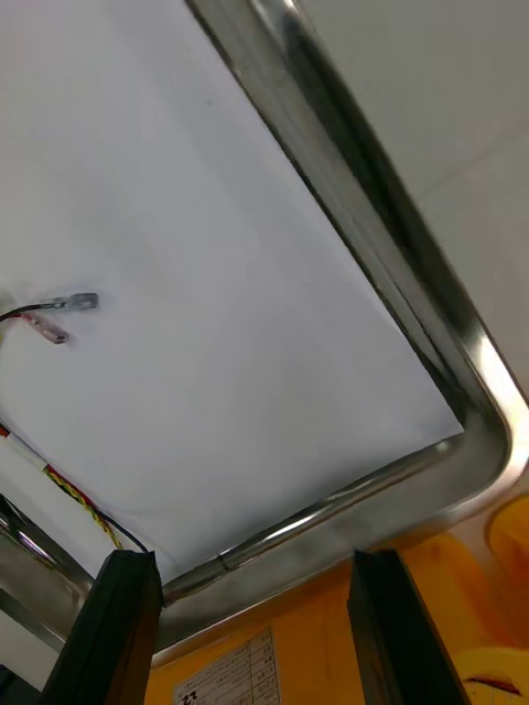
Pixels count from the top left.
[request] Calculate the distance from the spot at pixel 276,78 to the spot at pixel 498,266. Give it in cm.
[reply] 11.4
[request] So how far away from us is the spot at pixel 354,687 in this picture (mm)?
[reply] 191
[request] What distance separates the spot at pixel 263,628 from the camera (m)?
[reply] 0.251
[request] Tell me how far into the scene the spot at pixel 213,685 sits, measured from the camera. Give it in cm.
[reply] 24.2
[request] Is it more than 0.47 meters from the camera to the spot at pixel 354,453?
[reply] No
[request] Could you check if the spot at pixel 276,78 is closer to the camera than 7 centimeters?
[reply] No
